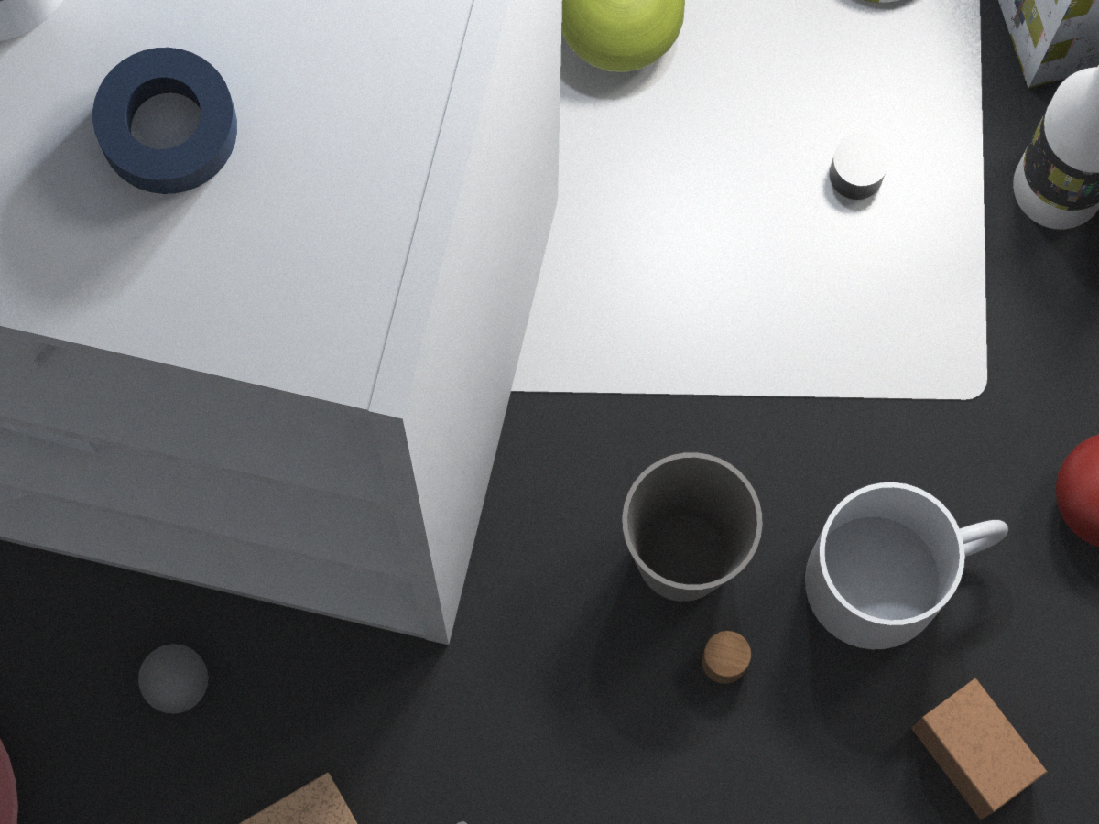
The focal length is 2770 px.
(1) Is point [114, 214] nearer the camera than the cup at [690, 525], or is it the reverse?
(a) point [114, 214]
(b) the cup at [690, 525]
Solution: (a)
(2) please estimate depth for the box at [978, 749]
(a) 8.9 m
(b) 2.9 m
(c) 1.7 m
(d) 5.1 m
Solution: (c)
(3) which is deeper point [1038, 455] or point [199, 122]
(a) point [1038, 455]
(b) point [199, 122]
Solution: (a)
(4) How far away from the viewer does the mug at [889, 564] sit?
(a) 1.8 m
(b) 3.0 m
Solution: (a)
